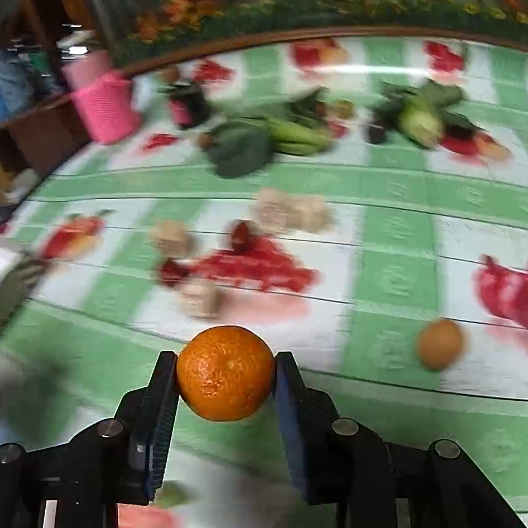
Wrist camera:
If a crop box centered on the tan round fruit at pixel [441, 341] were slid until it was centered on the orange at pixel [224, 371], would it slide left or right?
left
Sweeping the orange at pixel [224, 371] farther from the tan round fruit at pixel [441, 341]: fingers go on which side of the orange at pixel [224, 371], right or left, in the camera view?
right
